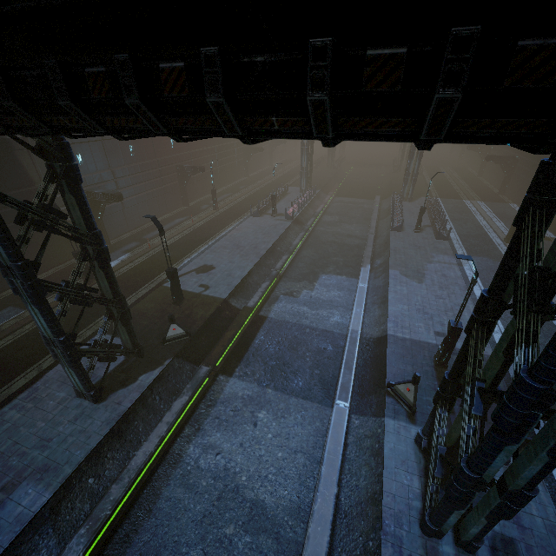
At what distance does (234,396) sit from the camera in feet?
43.2

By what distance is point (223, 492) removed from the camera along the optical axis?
9.91m

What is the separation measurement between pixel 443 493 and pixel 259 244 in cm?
2028

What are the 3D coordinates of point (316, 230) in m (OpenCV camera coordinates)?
(4.28, -5.24, 30.75)

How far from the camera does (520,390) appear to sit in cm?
471

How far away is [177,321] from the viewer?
16203 mm

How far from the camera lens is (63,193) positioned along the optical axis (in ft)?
32.0

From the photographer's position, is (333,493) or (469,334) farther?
(333,493)

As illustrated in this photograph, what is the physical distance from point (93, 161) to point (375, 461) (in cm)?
2852

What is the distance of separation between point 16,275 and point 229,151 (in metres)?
39.8

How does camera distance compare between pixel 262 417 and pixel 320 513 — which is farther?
pixel 262 417

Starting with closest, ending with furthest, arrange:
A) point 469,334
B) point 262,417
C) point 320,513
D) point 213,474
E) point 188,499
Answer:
point 469,334
point 320,513
point 188,499
point 213,474
point 262,417

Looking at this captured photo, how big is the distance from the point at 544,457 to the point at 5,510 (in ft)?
47.2

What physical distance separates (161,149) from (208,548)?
32.8 m

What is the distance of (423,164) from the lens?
58.7 metres

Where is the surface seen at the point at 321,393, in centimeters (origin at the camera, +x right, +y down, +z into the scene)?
(209, 553, 1327)

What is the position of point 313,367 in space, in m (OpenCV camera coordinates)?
(1.85, 4.72, 14.59)

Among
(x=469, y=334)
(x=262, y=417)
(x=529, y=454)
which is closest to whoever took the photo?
(x=529, y=454)

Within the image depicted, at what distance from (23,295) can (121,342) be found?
6406 mm

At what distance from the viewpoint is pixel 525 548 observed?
7.79m

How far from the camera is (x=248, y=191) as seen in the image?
134ft

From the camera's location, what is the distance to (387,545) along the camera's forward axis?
25.8 ft

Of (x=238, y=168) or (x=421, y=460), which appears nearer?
(x=421, y=460)
